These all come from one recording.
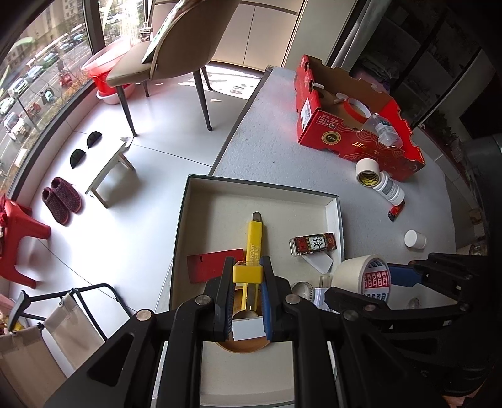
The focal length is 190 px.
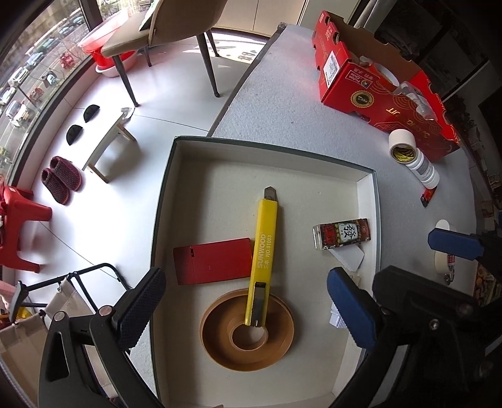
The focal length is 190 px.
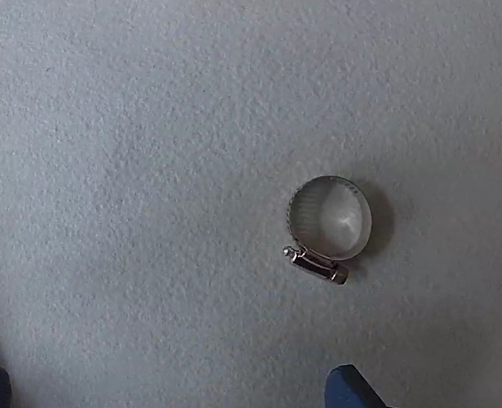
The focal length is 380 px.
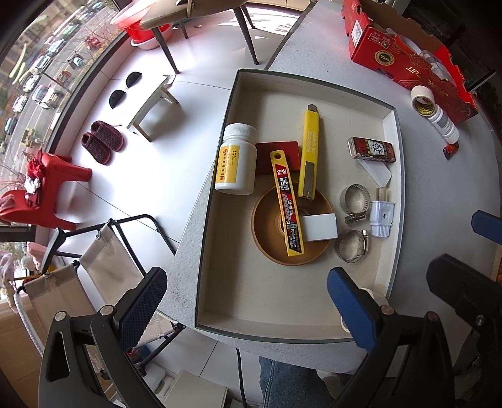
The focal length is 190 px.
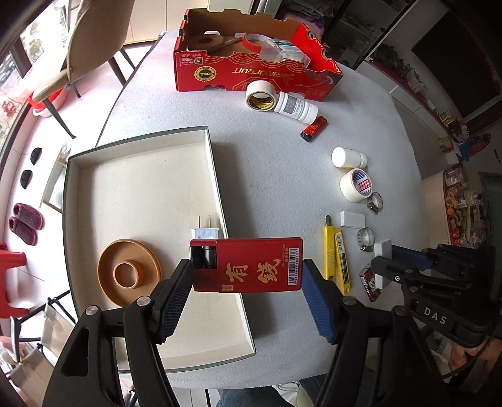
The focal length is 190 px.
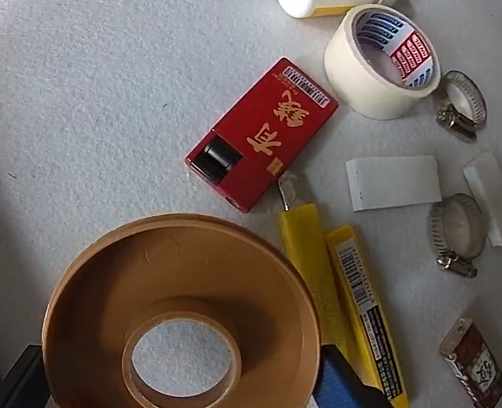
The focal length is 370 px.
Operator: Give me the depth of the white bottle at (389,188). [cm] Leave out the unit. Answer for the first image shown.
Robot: 29
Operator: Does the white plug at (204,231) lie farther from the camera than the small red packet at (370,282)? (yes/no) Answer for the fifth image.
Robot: no
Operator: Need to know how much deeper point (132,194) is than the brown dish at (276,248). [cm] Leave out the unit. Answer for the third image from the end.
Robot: 60
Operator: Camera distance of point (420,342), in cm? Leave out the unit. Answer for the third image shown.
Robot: 17
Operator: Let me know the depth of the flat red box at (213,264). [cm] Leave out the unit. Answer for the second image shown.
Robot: 16
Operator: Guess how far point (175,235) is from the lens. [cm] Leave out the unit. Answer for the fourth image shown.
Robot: 77
